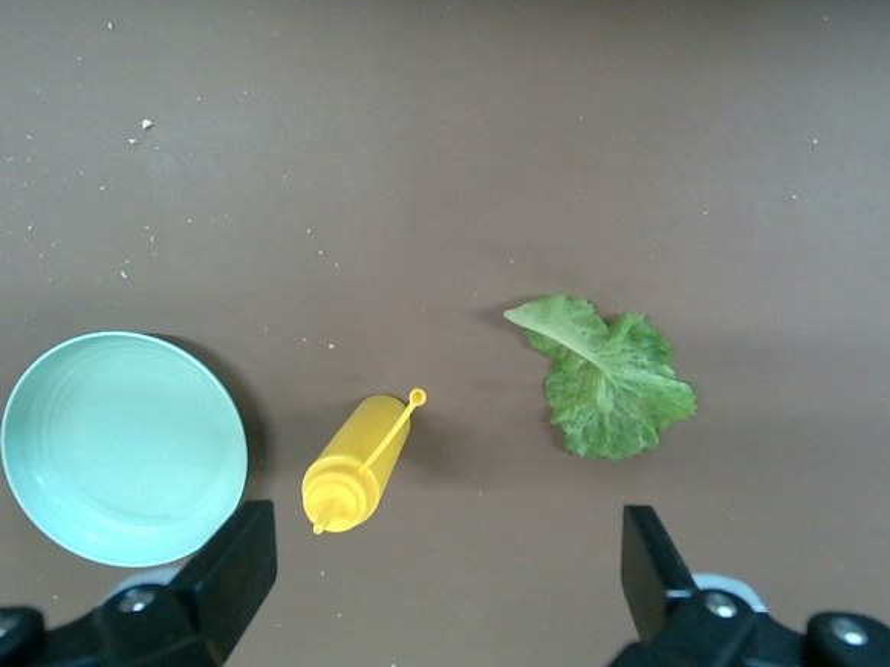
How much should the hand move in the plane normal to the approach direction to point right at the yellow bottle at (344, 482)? 7.5 centimetres left / 6.7 centimetres down
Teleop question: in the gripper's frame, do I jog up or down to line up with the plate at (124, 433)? Down
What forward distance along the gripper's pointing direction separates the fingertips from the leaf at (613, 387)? About 30.5 centimetres
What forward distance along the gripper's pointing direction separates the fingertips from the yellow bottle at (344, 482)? About 17.7 centimetres
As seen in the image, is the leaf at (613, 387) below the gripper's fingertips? No
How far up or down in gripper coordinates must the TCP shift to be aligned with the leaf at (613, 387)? 4.4 centimetres down
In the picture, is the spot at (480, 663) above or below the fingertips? Below
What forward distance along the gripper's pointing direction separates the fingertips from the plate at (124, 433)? About 32.4 centimetres
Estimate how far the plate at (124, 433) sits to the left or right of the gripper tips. 29.6 centimetres left
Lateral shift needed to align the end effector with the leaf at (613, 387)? 11.0 centimetres right
